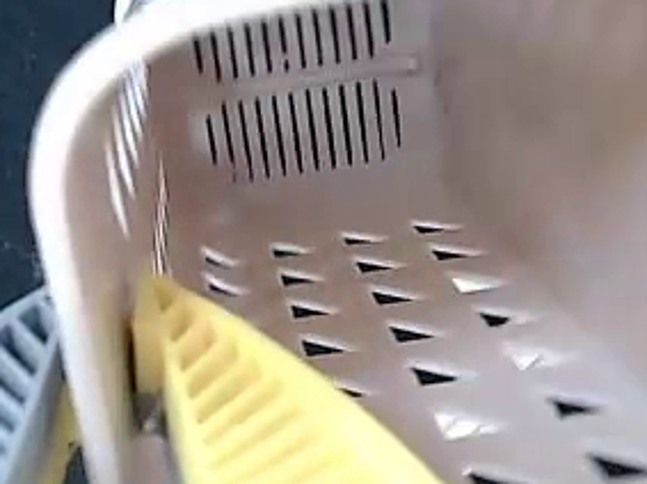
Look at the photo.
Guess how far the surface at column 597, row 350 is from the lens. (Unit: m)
Looks like 0.185 m.
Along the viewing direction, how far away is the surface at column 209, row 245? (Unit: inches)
Roughly 8.6 in.
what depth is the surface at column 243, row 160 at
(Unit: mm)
238 mm from the camera.
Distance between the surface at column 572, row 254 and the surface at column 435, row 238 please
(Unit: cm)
Looks like 3.7 cm.
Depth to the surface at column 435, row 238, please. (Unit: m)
It's about 0.223 m away.
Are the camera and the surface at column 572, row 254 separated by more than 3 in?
Yep
